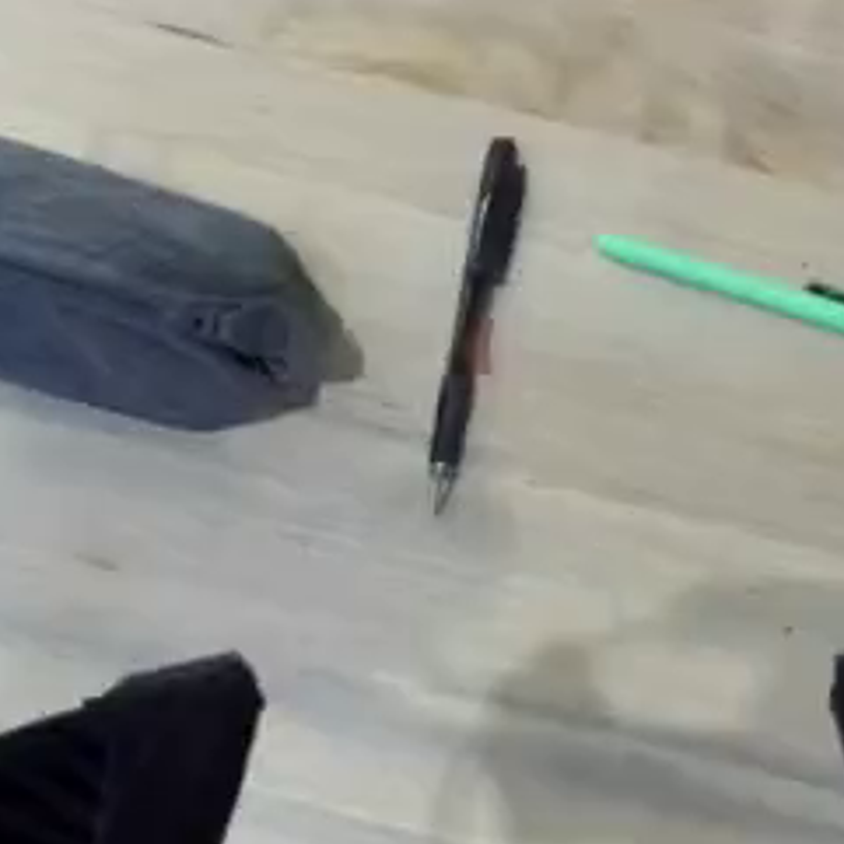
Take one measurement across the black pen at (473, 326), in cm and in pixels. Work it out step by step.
Physical span ≈ 14.5 cm
Endpoints: (434, 512), (512, 142)
Apparent span = sqrt((512 - 434)^2 + (512 - 142)^2) = 378 px
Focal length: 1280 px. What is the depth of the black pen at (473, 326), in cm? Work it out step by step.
Depth = focal length * physical span / apparent span = 1280 * 14.5 / 378 = 49.1 cm
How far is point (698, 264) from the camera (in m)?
0.490
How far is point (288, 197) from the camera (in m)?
0.501
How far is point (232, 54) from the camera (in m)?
0.502
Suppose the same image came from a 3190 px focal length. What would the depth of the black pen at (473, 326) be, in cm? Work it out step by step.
Depth = focal length * physical span / apparent span = 3190 * 14.5 / 378 = 122.4 cm
